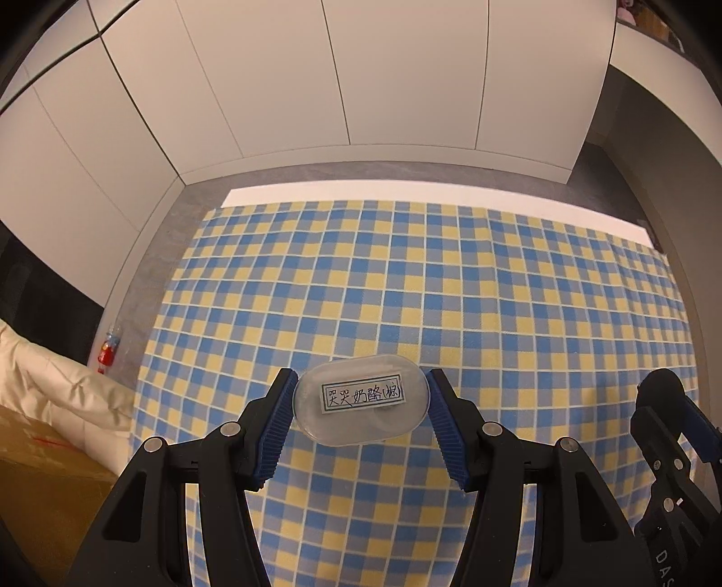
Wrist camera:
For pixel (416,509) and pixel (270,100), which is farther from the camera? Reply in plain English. That would be pixel (270,100).
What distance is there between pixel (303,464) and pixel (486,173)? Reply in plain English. I'd say 107.6 cm.
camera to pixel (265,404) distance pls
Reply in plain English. Estimated at 9.2 cm.
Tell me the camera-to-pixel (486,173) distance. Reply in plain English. Estimated at 88.2 cm.
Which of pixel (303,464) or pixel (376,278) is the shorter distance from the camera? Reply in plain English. Pretty sure it's pixel (303,464).
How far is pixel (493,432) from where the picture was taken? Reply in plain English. Maybe 7.3 cm.
